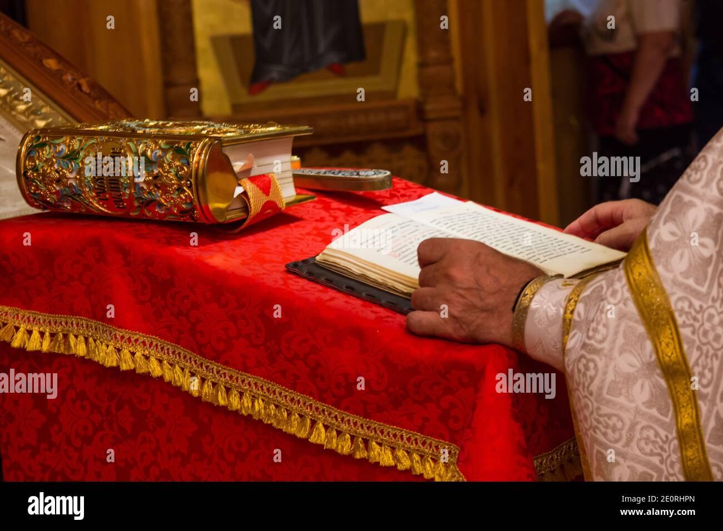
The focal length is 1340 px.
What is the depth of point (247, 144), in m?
1.347
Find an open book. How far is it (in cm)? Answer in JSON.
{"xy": [452, 218], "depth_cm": 139.6}
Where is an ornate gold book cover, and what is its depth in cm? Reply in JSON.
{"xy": [149, 170], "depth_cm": 131.7}
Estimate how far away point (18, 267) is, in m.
1.374
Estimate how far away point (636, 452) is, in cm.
109.2
